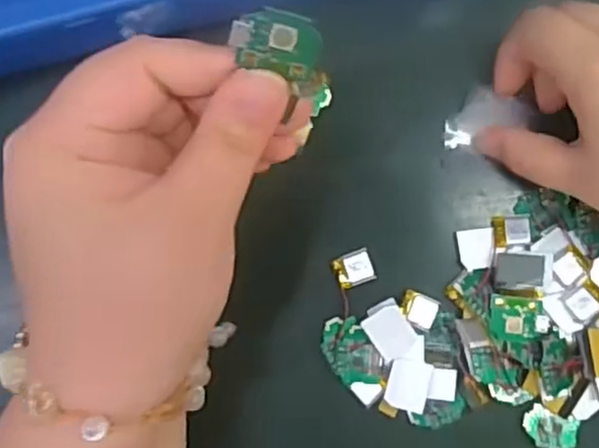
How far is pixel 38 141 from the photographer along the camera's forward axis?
0.21 meters

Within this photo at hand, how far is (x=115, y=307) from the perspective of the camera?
0.22 meters

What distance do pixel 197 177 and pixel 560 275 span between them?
0.17 metres

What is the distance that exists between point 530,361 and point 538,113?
0.373 feet

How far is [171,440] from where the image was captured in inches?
10.50

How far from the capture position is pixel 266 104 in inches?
8.21

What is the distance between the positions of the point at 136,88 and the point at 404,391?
17.5 cm

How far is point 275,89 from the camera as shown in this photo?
20.8 cm

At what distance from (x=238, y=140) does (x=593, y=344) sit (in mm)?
189

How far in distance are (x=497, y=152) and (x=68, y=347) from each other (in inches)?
7.38

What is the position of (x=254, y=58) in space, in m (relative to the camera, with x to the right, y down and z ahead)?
(-0.012, -0.049, 0.207)

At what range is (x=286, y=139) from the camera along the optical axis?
238 mm

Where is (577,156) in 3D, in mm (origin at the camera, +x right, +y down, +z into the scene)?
(112, -27, 266)

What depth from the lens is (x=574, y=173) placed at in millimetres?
270

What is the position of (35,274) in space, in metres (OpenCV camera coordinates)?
(-0.074, 0.014, 0.219)

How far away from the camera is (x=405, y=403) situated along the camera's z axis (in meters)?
0.31

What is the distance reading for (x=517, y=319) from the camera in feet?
0.97
